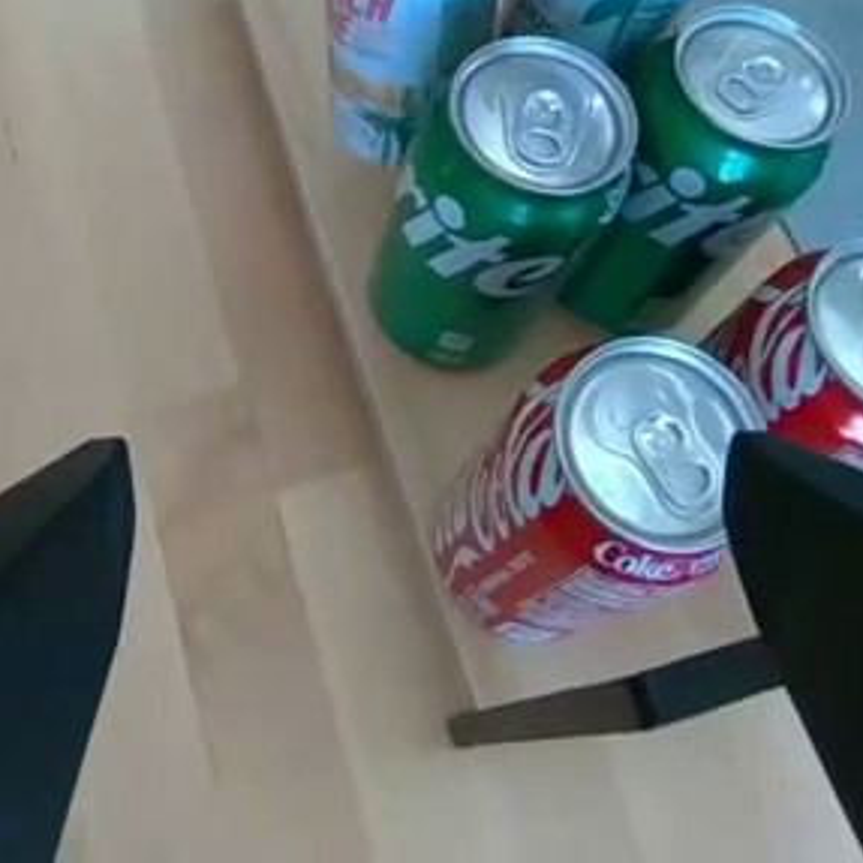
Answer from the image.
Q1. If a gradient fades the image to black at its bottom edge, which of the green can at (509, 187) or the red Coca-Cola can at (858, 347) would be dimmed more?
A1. The red Coca-Cola can

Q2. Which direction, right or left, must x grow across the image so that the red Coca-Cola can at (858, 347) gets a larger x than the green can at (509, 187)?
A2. Right

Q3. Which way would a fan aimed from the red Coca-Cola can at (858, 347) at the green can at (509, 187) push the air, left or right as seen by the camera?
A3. Left

